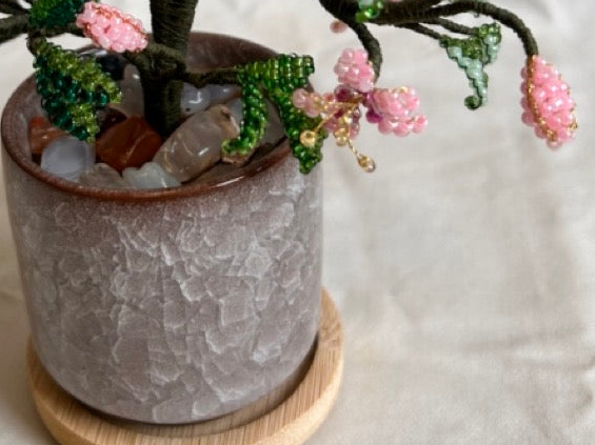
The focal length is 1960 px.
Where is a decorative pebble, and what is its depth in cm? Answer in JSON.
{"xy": [197, 143], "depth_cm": 40.6}
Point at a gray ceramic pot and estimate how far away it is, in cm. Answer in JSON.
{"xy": [169, 277], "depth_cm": 38.9}
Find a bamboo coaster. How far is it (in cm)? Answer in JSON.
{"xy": [195, 440], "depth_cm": 41.3}
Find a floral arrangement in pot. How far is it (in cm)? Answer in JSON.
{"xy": [164, 87], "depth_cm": 41.3}
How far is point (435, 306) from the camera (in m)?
0.463
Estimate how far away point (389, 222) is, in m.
0.495
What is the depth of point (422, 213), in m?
0.497
